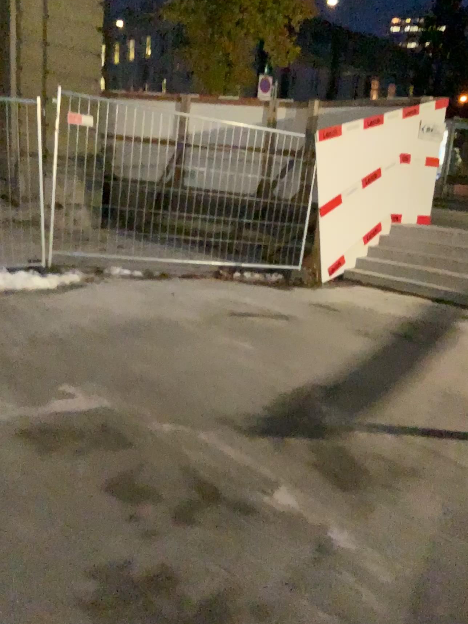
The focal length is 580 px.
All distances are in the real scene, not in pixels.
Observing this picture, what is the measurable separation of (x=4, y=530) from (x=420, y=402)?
2637 mm

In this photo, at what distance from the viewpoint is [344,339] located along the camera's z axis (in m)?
4.95

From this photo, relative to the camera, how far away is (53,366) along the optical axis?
13.3 ft

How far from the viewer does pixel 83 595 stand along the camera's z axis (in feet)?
6.59

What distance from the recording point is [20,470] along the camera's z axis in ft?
9.05

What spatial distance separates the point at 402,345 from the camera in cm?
498

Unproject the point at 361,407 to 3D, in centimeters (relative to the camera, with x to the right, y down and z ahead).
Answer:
(80, 61, 369)

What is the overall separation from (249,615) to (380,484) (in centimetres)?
110

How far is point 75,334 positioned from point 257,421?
1.88m

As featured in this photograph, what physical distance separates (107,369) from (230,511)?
5.96ft

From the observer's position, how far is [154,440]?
3127 mm

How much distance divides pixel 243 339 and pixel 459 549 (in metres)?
2.65

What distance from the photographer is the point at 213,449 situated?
3072 millimetres

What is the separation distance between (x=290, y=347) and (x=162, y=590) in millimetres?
2790

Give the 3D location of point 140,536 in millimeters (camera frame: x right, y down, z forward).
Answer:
(-372, 890, 2327)

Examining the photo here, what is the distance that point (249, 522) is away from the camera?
2457mm

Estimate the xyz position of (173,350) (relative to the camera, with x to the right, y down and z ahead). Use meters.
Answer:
(-0.46, 0.30, 4.45)

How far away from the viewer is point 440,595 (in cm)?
209
